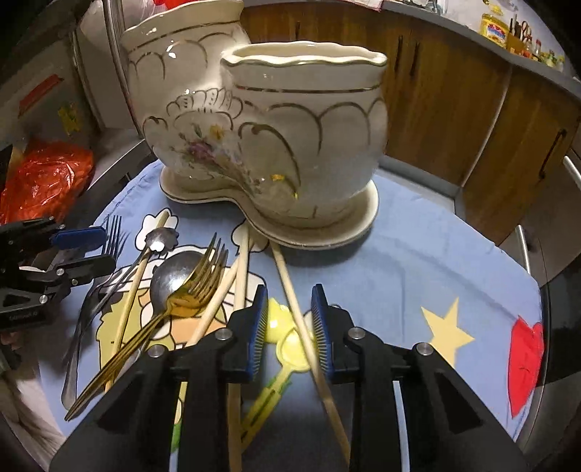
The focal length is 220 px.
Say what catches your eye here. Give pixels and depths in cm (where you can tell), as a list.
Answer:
- grey counter (472, 34)
- table (417, 254): 14.1 cm
- cream ceramic utensil holder (275, 145): 8.3 cm

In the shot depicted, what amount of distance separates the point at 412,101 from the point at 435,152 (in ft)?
0.80

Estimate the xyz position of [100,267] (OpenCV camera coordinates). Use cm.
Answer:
(-14.2, 2.3, 12.4)

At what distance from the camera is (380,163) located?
0.96 meters

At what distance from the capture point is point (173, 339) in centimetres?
11.7

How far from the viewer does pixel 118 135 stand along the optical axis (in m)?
0.40

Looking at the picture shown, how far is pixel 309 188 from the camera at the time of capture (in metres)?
0.10

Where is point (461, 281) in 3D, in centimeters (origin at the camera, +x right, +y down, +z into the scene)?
(12.9, 3.2, 12.7)

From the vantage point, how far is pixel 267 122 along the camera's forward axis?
7.8cm

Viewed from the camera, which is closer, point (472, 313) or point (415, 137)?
point (472, 313)

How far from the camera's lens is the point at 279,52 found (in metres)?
0.10

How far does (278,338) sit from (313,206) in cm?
7.6

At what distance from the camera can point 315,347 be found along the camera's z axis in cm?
11.3

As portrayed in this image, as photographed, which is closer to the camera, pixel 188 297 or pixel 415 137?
pixel 188 297

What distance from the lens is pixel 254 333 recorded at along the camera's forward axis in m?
0.08

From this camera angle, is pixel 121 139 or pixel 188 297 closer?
pixel 188 297

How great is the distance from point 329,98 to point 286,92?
16 mm

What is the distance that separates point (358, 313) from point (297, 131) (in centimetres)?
10.6
